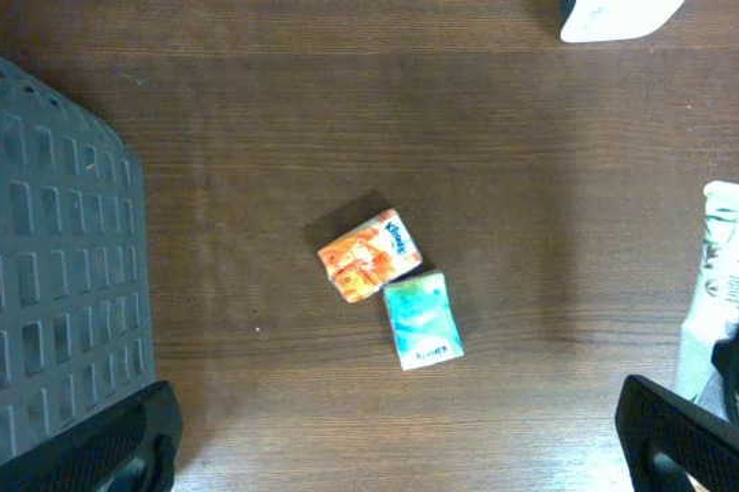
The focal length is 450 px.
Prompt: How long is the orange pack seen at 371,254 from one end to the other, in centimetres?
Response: Best guess, 7.5 cm.

